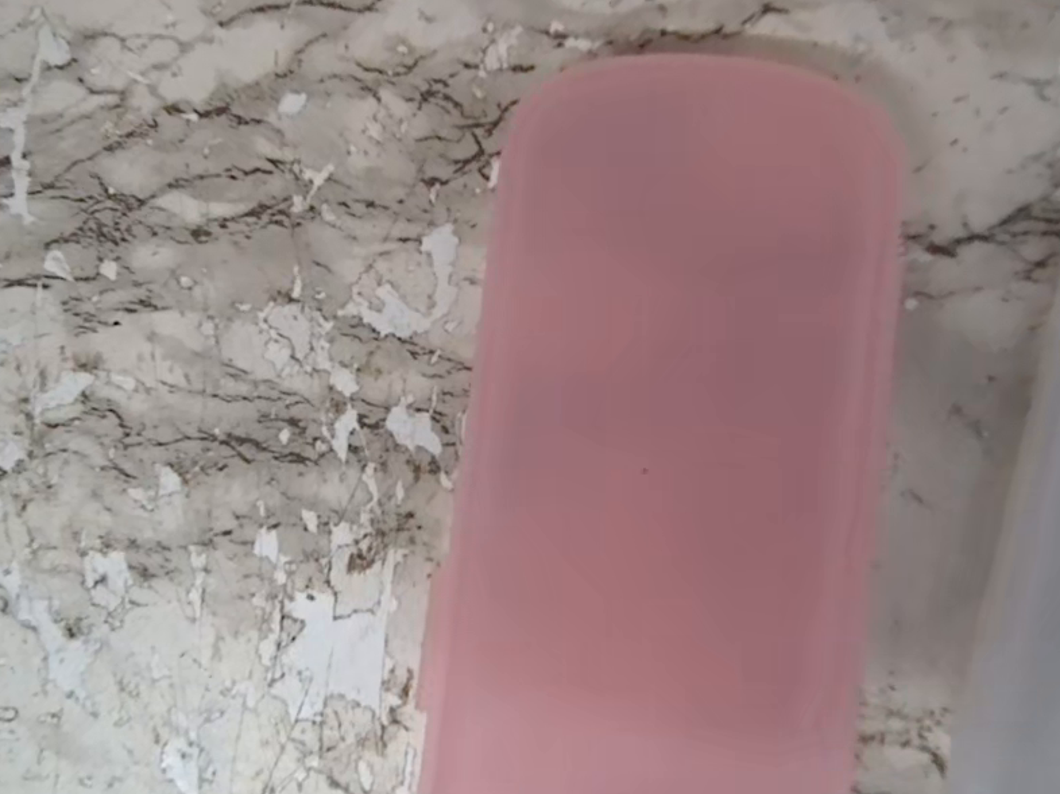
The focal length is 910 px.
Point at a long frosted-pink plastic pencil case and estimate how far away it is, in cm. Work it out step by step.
Pixel: (643, 645)
Edges: (436, 591), (865, 636)
Apparent size = √((865 − 436)² + (636 − 591)²) = 431 px
True size ≈ 8.2 cm
Depth = focal length × true size ÷ apparent size = 910 × 8.2 ÷ 431 = 17.3 cm
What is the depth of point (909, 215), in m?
0.178
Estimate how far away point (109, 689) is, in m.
0.201
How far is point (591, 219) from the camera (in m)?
0.179
